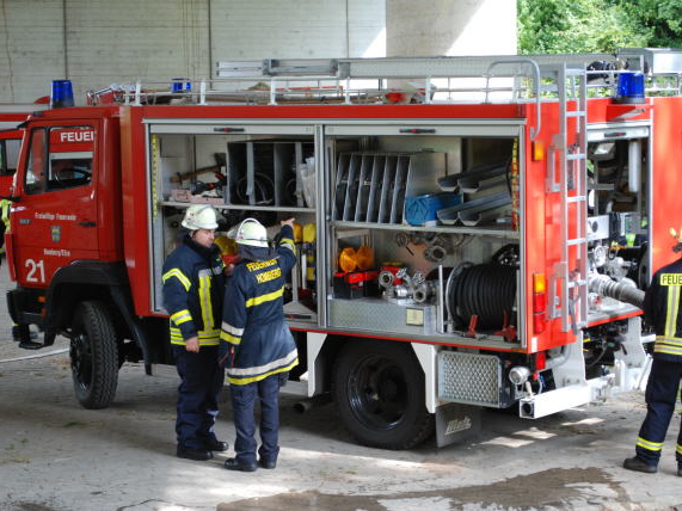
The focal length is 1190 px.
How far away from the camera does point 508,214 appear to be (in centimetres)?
765

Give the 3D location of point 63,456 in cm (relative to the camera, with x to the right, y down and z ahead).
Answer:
(-186, 135, 797)

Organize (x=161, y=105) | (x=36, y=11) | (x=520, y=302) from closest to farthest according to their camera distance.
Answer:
(x=520, y=302), (x=161, y=105), (x=36, y=11)

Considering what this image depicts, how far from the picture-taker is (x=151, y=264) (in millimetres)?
9053

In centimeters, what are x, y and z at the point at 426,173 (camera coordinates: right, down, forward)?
(57, -54, 789)

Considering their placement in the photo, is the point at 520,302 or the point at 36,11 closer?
the point at 520,302

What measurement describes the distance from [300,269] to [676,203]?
274 centimetres

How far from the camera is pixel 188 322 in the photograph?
7.75 meters

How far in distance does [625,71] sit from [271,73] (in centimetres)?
252

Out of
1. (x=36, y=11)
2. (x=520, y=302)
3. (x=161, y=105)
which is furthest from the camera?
(x=36, y=11)

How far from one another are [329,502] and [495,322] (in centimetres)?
157

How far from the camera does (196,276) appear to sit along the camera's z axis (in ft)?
25.8

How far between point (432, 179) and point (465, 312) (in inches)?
37.2

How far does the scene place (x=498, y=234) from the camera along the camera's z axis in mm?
7298

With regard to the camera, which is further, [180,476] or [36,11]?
[36,11]

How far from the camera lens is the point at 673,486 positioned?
710 cm

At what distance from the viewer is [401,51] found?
1745 cm

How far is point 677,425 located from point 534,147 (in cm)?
275

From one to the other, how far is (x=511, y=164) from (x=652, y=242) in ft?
5.39

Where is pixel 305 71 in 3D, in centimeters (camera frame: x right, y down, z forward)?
(-26, -132, 851)

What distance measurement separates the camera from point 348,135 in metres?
7.88

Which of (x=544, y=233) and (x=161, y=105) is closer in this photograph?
(x=544, y=233)

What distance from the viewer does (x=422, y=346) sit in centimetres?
765
